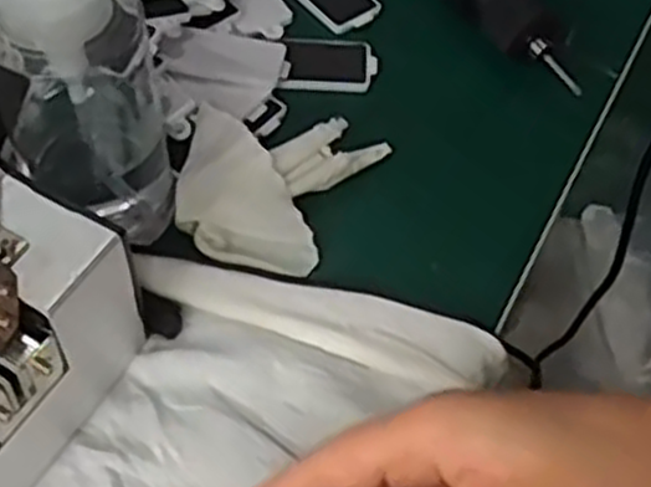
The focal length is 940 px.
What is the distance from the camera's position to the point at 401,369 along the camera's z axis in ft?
1.25

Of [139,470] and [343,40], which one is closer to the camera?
[139,470]

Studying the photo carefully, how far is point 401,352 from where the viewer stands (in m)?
0.38

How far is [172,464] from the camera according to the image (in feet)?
1.19

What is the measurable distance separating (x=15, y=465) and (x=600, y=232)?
0.72 meters

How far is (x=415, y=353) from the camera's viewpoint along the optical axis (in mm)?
384

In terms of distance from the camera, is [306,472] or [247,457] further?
[247,457]

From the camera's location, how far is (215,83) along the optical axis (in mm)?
461

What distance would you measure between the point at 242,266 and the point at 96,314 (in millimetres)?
67

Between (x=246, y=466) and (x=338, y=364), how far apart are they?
5.5cm

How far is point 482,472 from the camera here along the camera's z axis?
10.72 inches

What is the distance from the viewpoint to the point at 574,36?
1.671 ft

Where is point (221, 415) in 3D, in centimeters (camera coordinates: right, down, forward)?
(-4.1, 6.7, 36.9)

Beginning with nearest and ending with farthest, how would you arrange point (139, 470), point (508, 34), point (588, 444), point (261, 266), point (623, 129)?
point (588, 444) < point (139, 470) < point (261, 266) < point (508, 34) < point (623, 129)

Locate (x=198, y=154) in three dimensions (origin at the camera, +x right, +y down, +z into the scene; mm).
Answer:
(-58, -41, 430)

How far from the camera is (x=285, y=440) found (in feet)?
1.22

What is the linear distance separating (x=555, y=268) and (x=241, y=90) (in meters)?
0.55

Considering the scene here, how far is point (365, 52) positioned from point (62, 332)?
0.699 feet

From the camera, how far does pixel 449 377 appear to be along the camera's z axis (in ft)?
1.25

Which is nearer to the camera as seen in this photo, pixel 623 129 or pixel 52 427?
pixel 52 427

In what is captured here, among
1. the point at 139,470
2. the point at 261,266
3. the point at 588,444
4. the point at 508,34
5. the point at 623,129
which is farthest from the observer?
the point at 623,129

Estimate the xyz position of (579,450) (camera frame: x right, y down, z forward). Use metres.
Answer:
(0.072, 0.059, 0.267)

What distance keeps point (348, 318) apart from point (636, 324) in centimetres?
66.9
